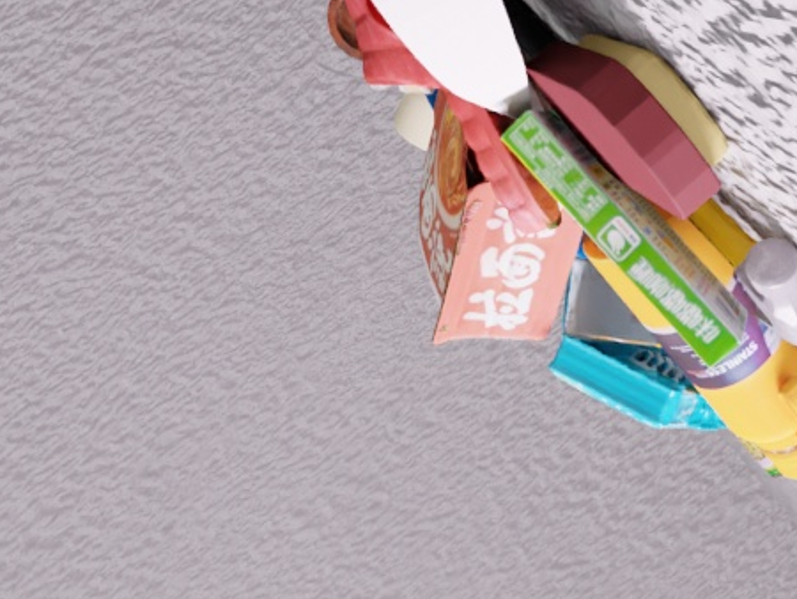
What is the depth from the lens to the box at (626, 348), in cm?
117.9
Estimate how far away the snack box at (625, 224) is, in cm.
92.2
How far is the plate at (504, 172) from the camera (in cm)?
137.8
